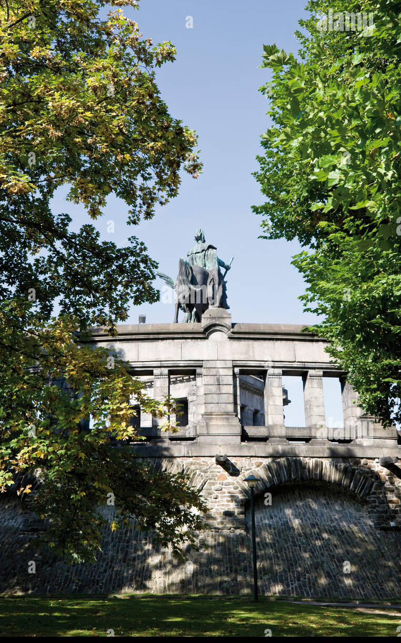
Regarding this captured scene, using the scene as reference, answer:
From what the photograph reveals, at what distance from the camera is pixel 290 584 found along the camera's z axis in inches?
572

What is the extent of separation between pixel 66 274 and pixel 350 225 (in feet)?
20.1

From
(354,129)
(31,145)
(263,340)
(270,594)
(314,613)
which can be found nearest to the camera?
(354,129)

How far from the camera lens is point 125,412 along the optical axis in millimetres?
7705

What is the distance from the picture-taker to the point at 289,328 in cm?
1903

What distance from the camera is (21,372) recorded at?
833cm

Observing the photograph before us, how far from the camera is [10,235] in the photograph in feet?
36.8

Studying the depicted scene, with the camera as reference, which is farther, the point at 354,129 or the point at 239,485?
the point at 239,485

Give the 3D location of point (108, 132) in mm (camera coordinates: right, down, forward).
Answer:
(-1405, -2881, 8426)

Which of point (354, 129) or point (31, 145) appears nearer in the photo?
point (354, 129)

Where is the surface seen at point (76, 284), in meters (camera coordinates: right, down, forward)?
(-2.42, -0.72, 10.83)

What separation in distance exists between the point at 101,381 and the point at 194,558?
8527mm

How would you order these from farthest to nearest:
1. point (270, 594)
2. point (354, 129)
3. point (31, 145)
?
point (270, 594)
point (31, 145)
point (354, 129)

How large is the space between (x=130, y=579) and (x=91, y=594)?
1133 millimetres

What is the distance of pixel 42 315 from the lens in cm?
1037

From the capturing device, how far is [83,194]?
9184mm

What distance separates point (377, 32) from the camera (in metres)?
6.91

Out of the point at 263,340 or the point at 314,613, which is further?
the point at 263,340

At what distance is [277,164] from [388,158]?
9.76 metres

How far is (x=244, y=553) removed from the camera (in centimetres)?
1523

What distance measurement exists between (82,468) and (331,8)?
13374 millimetres

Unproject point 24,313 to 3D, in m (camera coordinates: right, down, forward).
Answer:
(-2.83, -0.13, 8.85)

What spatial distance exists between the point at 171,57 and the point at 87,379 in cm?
577
